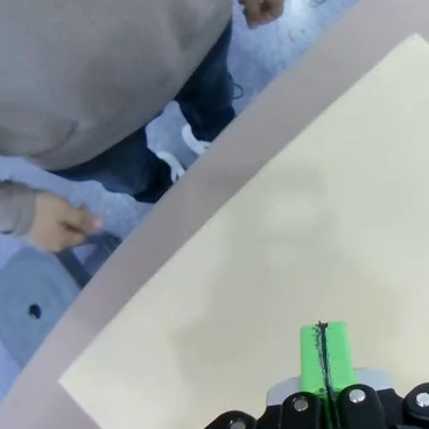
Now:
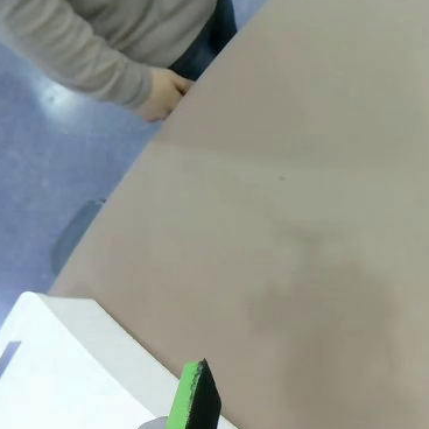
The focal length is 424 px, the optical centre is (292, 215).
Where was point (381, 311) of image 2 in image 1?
out of view
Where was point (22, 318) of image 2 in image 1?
out of view
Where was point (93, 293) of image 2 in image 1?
out of view
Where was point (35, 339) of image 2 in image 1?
out of view
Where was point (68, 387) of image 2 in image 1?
out of view
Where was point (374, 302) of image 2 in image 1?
out of view
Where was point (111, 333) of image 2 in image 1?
out of view
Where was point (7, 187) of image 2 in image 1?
out of view
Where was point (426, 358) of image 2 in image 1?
out of view
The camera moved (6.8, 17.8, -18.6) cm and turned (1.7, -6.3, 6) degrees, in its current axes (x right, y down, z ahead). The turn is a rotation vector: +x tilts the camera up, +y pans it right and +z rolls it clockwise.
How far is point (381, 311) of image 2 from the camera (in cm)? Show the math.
Same point in image 1: out of view, so can't triangulate
Depth: about 50.7 cm
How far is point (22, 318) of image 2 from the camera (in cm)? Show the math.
Same point in image 1: out of view, so can't triangulate
Depth: about 39.5 cm
